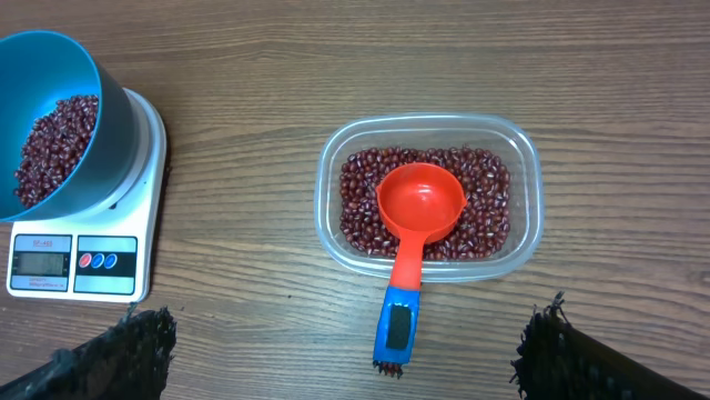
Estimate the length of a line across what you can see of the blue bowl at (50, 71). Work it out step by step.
Real size ~ 15.1 cm
Opposite edges: (69, 38), (69, 213)
Apparent size = 213 - 38 = 175 px
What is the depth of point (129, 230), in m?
0.348
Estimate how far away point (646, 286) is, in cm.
28.7
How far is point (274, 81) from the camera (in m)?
0.387
